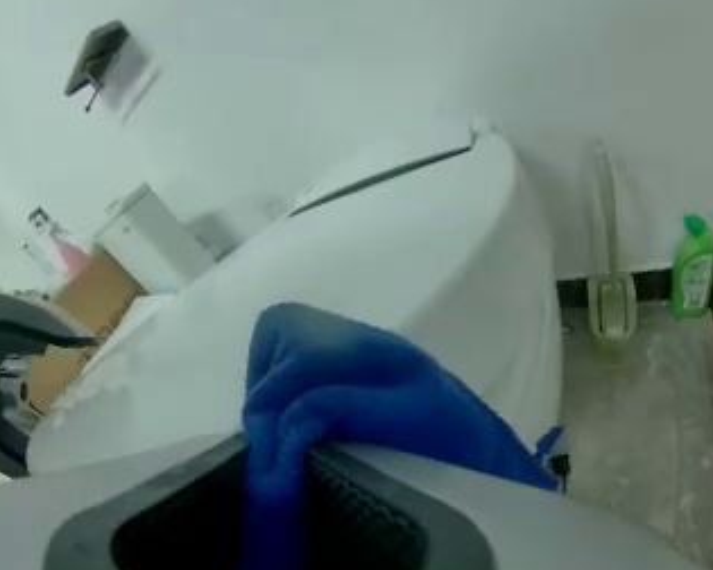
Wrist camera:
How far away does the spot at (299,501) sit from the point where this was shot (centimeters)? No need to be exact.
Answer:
9
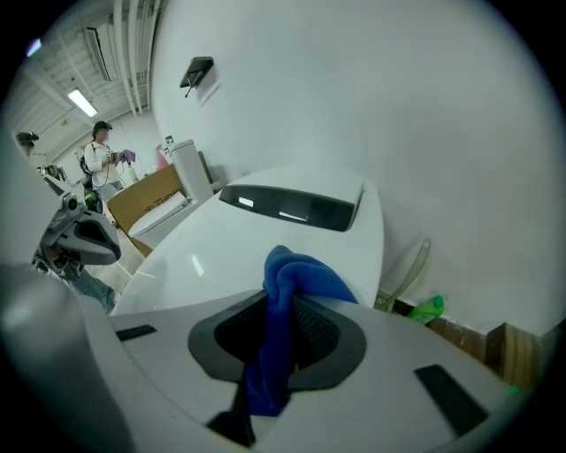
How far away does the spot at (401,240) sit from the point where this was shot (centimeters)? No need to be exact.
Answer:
30
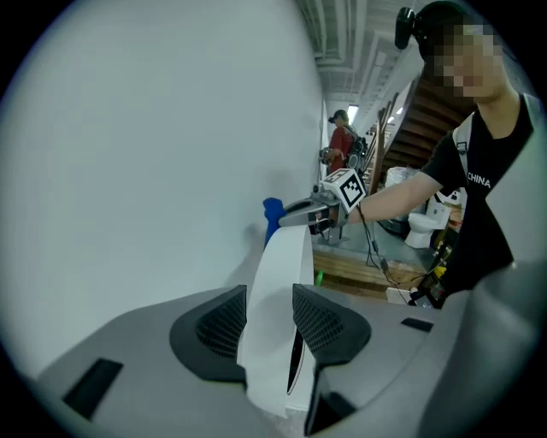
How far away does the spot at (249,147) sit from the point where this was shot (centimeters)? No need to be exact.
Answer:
32
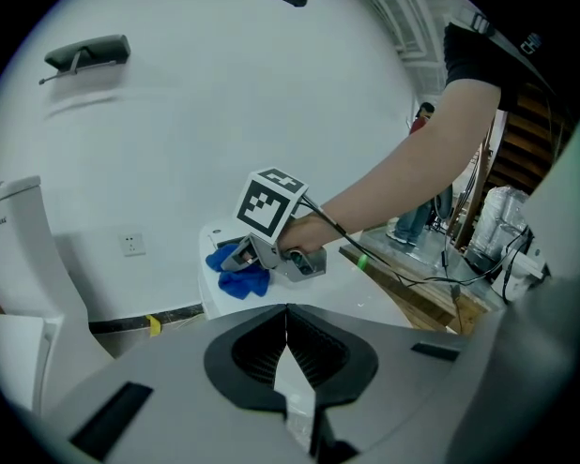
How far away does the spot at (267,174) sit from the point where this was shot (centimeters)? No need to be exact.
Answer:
16
